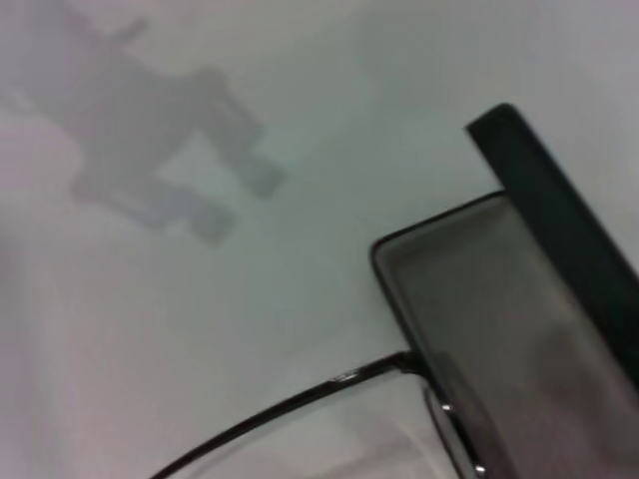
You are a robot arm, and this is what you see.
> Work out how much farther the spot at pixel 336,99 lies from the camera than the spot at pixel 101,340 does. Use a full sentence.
Behind the spot at pixel 101,340, at a greater camera distance, sits the spot at pixel 336,99, by 1.4 inches.
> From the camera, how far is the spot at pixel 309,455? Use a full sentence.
The range from the camera to the spot at pixel 309,455 is 8.3 inches.
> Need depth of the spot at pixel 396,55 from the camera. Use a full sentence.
The camera's distance to the spot at pixel 396,55 comes out to 10.9 inches.
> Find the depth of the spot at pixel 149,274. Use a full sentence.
The camera sees the spot at pixel 149,274 at a depth of 9.6 inches.
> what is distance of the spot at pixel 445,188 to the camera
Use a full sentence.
The spot at pixel 445,188 lies at roughly 9.7 inches from the camera.
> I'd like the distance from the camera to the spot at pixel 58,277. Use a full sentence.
The spot at pixel 58,277 appears at a camera distance of 9.7 inches.
